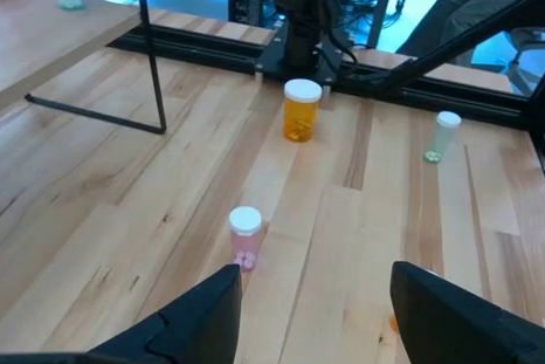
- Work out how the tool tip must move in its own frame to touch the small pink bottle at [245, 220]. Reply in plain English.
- In gripper coordinates, the offset from the fingertips to the small pink bottle at [245, 220] is 0.040 m left, 0.055 m down and 0.193 m forward.
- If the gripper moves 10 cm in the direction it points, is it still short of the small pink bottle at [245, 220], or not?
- Yep.
